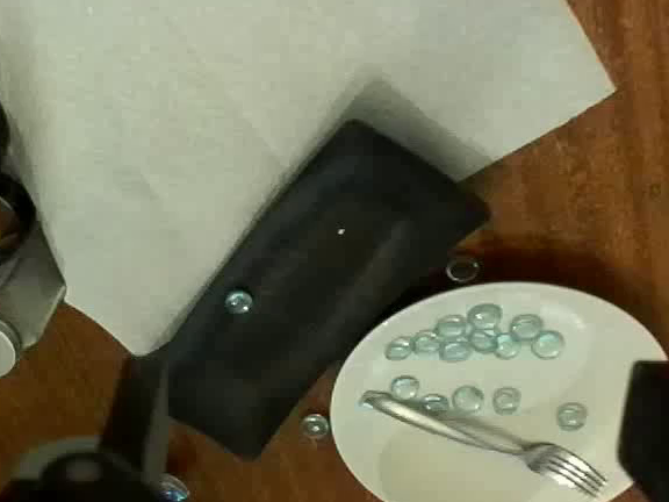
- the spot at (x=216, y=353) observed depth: 22.5 inches.
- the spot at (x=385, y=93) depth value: 19.2 inches.
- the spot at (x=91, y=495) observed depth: 4.1 inches.
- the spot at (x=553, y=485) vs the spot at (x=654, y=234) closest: The spot at (x=654, y=234).
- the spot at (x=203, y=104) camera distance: 19.4 inches.
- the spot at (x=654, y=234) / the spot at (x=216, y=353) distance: 11.1 inches.
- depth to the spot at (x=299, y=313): 22.2 inches.
